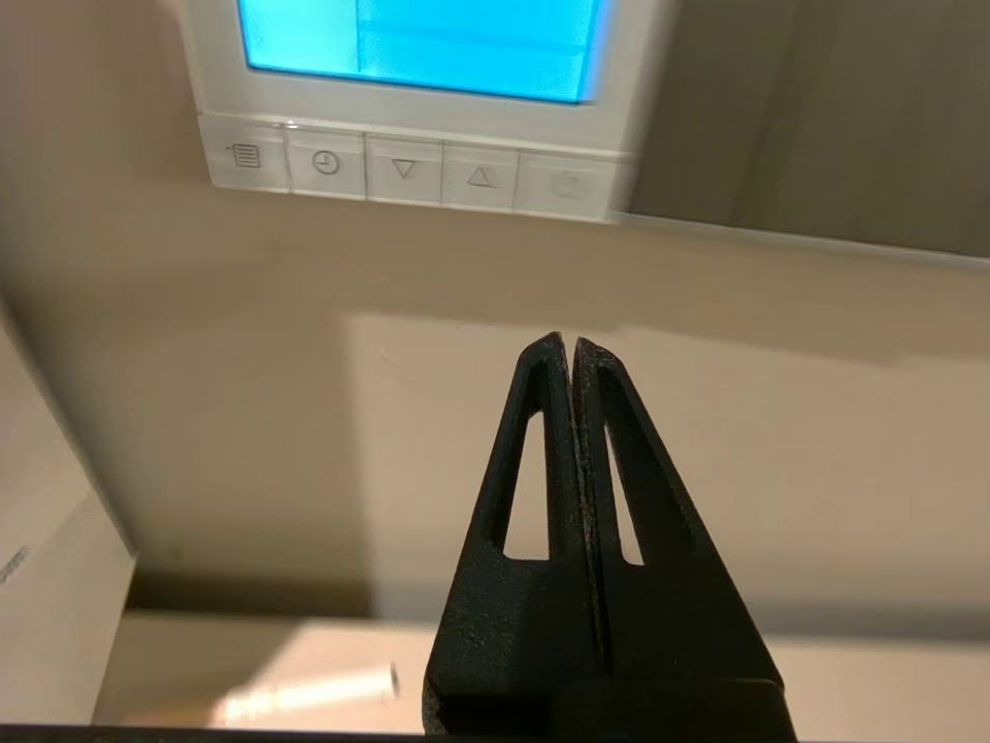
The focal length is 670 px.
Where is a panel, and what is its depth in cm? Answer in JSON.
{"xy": [415, 108], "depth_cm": 12.9}
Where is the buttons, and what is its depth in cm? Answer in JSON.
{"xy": [404, 169], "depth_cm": 13.7}
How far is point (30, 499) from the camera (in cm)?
19.2
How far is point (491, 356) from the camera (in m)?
0.20
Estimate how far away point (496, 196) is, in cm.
14.1
